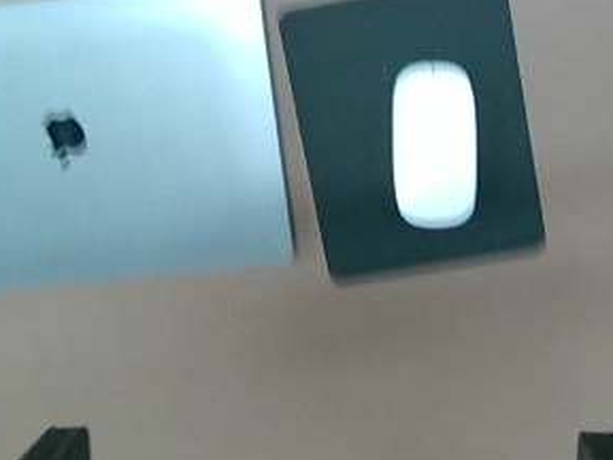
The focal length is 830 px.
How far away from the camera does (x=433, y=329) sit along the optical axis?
627 millimetres

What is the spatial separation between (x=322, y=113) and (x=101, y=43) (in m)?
0.164

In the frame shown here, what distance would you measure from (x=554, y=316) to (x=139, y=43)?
0.362 metres

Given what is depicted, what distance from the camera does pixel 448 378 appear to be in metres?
0.636

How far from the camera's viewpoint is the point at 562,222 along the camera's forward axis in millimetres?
592

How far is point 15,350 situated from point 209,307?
0.157m

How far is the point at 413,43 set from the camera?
0.571m

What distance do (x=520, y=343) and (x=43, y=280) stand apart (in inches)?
14.23

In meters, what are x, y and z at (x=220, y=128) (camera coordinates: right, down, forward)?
(-0.061, -0.073, 0.595)

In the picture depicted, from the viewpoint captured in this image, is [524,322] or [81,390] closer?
[524,322]

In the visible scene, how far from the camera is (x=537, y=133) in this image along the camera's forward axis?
57.7 centimetres

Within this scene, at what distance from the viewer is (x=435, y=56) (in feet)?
1.874

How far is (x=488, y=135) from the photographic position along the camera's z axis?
581 mm

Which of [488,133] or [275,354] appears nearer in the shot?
[488,133]

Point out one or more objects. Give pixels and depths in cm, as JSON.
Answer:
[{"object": "shut silver laptop", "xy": [64, 130], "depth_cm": 60.9}, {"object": "white mouse", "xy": [435, 143], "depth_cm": 58.0}]

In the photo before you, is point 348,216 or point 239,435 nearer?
point 348,216

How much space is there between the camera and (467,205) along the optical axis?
592mm

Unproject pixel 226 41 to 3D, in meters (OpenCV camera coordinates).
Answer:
(-0.056, -0.133, 0.578)
